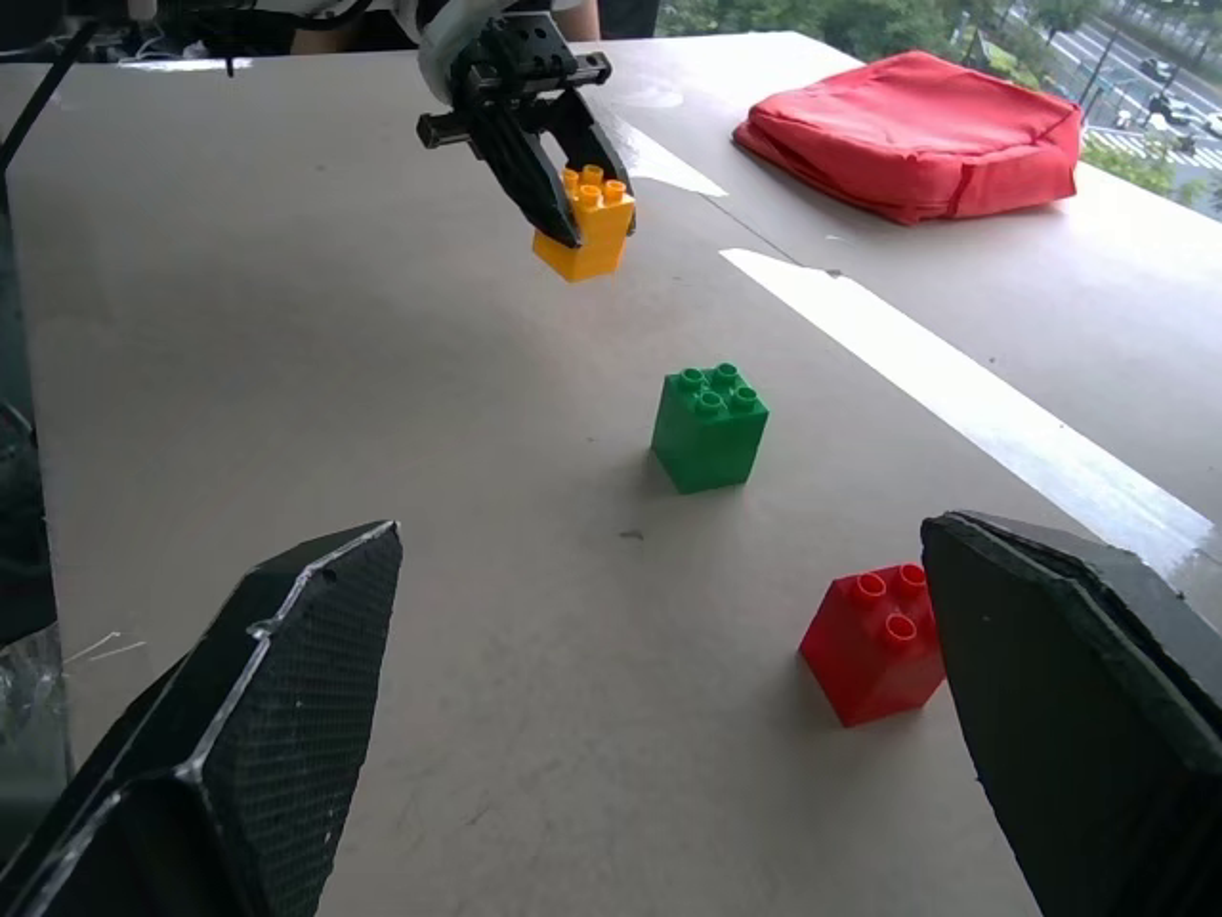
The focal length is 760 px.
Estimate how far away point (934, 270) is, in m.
0.466
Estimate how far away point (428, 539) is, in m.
0.265
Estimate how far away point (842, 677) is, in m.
0.226
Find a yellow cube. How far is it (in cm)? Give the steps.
Position in the image: (583, 222)
Edge pixels: (564, 278), (606, 180)
Apparent size = √((606 - 564)² + (278 - 180)²) = 107 px
Actual size ≈ 4.4 cm
Depth = focal length · actual size / apparent size = 760 · 4.4 / 107 = 31.3 cm
